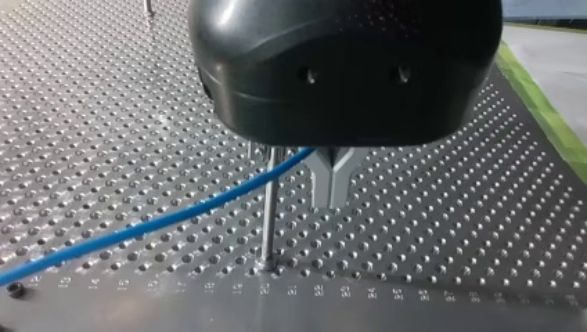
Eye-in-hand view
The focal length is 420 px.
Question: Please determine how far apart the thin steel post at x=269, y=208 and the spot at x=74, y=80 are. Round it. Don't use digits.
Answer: fourteen inches

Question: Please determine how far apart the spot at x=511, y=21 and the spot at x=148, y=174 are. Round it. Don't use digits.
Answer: thirty-two inches

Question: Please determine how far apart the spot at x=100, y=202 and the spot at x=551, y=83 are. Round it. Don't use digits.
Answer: twenty-five inches

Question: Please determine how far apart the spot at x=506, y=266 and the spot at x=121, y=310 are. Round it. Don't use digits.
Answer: twelve inches

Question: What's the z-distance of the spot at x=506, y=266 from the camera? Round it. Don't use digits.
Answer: fourteen inches

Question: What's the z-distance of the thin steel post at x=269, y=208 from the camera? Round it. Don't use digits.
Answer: eleven inches

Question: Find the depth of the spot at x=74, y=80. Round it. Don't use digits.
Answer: twenty inches

